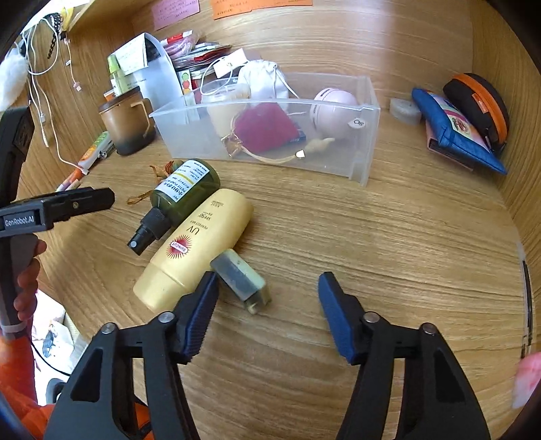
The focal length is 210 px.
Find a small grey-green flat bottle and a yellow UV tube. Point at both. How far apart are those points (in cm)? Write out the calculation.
Small grey-green flat bottle: pixel (240, 279), depth ≈ 10.8 cm
Yellow UV tube: pixel (196, 250), depth ≈ 12.3 cm
Offset across the image ≈ 3.2 cm
Depth offset = 12.3 − 10.8 = 1.5 cm
Distance = √(offset across the image² + depth offset²) = √(3.2² + 1.5²) = 3.5 cm
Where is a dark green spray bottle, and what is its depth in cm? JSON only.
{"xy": [179, 196], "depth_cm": 14.7}
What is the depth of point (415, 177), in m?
0.182
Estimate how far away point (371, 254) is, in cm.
13.4
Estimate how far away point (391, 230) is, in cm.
14.4
